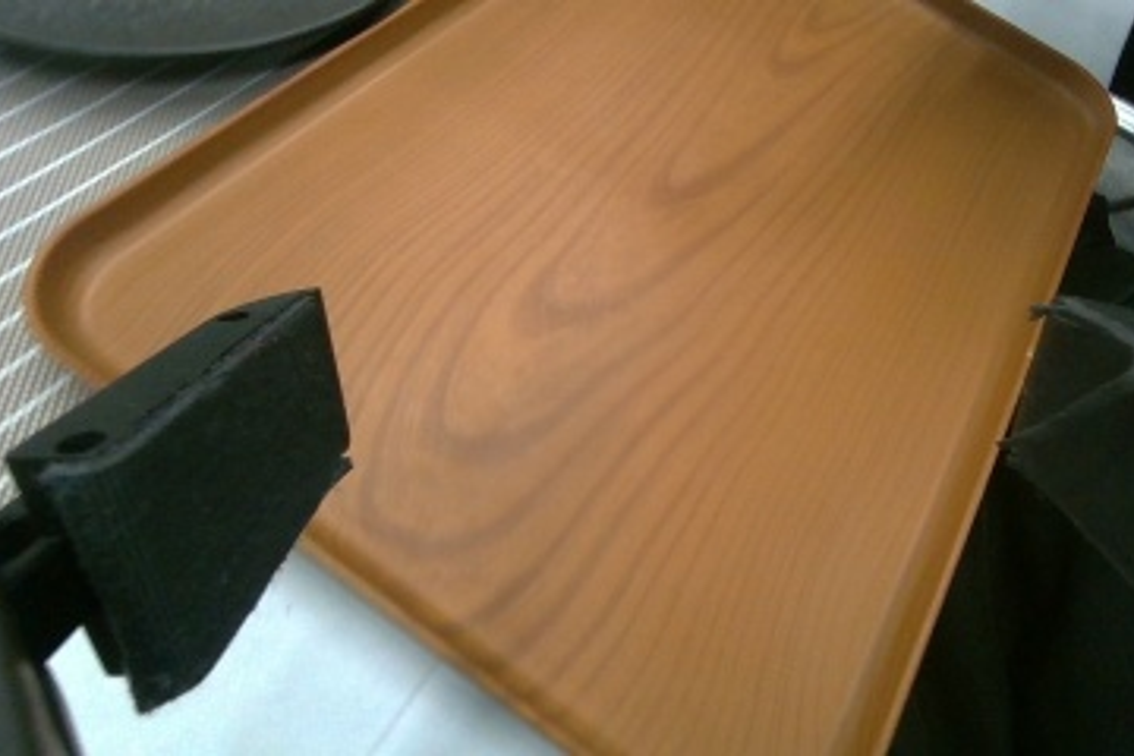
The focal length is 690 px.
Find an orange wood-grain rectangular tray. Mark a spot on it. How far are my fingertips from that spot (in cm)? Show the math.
Where the fingertips would meet: at (663, 348), depth ≈ 10.8 cm
Orange wood-grain rectangular tray: at (628, 316), depth ≈ 22.8 cm
Forward = object depth - fingertip depth = 22.8 - 10.8 = 12.0 cm
Right of the fingertips ≈ -0.6 cm
Down from the fingertips ≈ -1.6 cm
Total distance = √(forward² + right² + down²) = √(12.0² + (-0.6)² + (-1.6)²) = 12.1 cm
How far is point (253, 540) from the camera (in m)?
0.072
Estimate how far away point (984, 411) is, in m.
0.239
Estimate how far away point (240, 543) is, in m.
0.070
